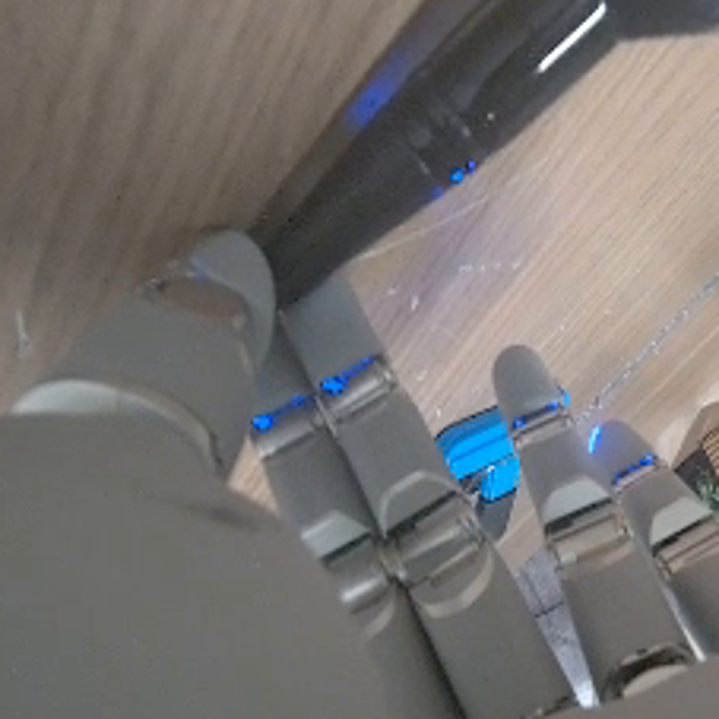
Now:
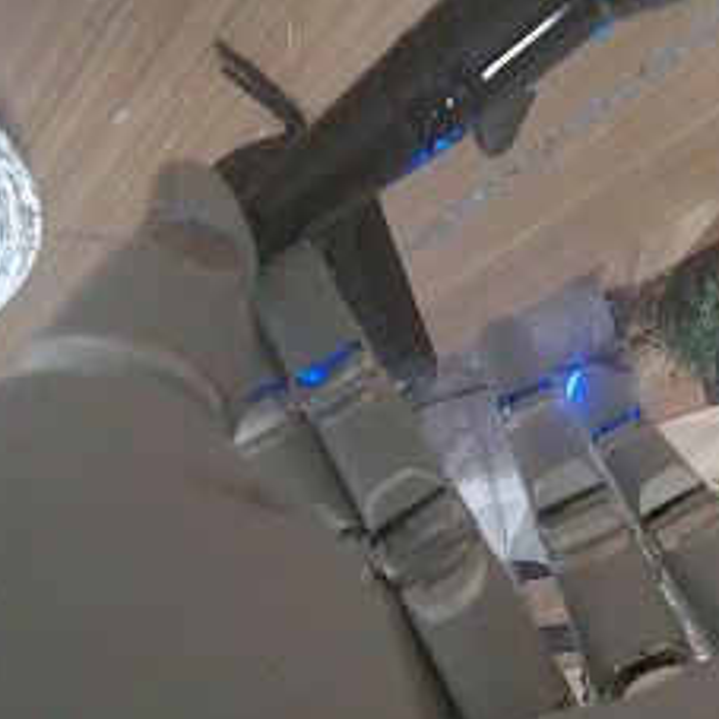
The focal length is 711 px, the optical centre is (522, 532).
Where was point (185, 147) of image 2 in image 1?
hidden
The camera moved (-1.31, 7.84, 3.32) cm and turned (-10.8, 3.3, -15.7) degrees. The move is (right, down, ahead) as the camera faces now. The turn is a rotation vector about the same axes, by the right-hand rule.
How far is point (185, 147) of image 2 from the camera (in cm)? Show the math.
Match in image 1: hidden, so can't triangulate
Depth by eye ~ 26.6 cm
